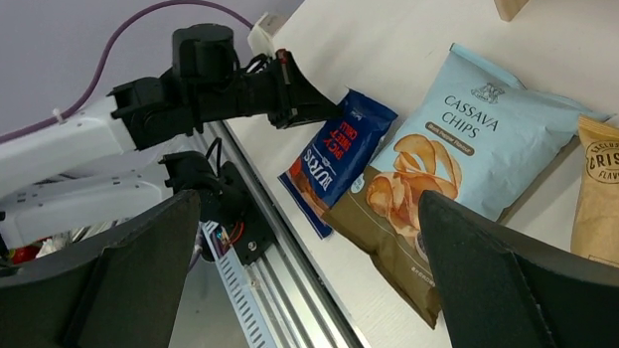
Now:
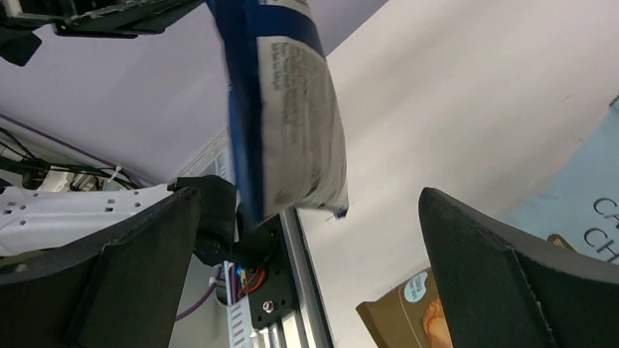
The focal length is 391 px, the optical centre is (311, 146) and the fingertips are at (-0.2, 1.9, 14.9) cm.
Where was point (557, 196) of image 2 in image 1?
[427, 102]
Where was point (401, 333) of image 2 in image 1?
[354, 214]
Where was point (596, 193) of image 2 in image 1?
[446, 94]
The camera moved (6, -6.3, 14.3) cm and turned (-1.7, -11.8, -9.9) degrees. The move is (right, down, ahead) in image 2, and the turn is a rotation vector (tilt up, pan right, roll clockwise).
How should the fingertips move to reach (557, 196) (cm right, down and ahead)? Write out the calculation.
In image 1: (427, 102)
Lens distortion: small
Without the rotation = (427, 102) rotated by (1.7, 11.8, 9.9) degrees = (530, 116)
Parallax in y = 116 − 196 = -80 px
Pixels from centre = 116 − 146 = -30 px
Depth = (focal length × move down − pixels from centre × move ahead) ÷ parallax = (391 × (-6.3) − (-30) × 14.3) ÷ (-80) = (-2463.3 − (-429)) ÷ (-80) = -2034.3 ÷ (-80) = 25.4 cm
Right of the camera ≈ 16.2 cm
Down from the camera ≈ 3.3 cm
From the fingertips = (right, down, depth) − fingertips = (16.2, 3.3, 25.4) − (-0.2, 1.9, 14.9) = (16.4, 1.4, 10.5) cm
Between the fingers? no
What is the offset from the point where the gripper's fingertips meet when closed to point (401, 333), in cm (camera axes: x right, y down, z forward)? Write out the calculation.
In image 1: (354, 214)
Lens distortion: small
Without the rotation = (354, 214) rotated by (1.7, 11.8, 9.9) degrees = (426, 218)
Parallax in y = 218 − 333 = -115 px
Pixels from centre = 218 − 146 = 72 px
Depth = (focal length × move down − pixels from centre × move ahead) ÷ parallax = (391 × (-6.3) − 72 × 14.3) ÷ (-115) = (-2463.3 − 1029.6) ÷ (-115) = -3492.9 ÷ (-115) = 30.4 cm
Right of the camera ≈ 7.1 cm
Down from the camera ≈ 14.7 cm
From the fingertips = (right, down, depth) − fingertips = (7.1, 14.7, 30.4) − (-0.2, 1.9, 14.9) = (7.3, 12.8, 15.5) cm
Between the fingers? no
